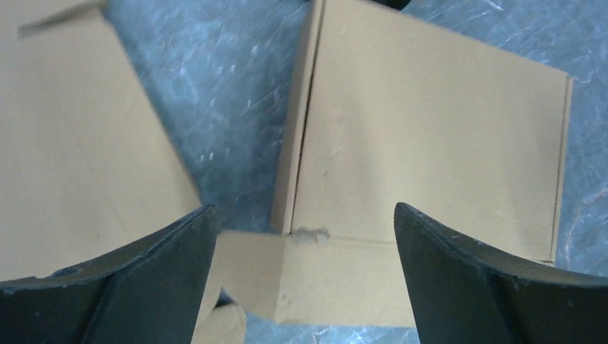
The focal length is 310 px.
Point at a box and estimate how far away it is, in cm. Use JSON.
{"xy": [427, 125], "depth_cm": 24.9}
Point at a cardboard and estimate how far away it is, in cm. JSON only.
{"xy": [97, 186], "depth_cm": 21.9}
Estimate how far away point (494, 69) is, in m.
0.271
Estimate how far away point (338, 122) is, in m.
0.225
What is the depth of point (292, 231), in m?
0.212
